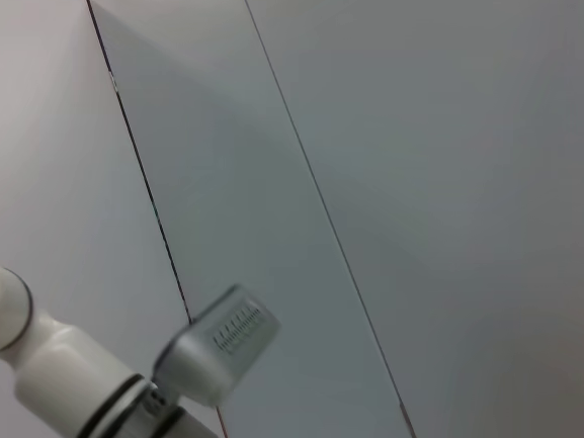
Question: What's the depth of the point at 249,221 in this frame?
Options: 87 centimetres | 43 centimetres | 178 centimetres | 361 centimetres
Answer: 87 centimetres

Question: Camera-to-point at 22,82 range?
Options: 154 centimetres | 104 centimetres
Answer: 104 centimetres

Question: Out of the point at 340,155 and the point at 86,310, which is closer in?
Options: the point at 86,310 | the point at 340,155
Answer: the point at 340,155

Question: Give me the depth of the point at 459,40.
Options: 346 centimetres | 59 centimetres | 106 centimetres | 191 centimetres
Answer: 59 centimetres

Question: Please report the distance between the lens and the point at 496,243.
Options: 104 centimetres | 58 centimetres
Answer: 58 centimetres

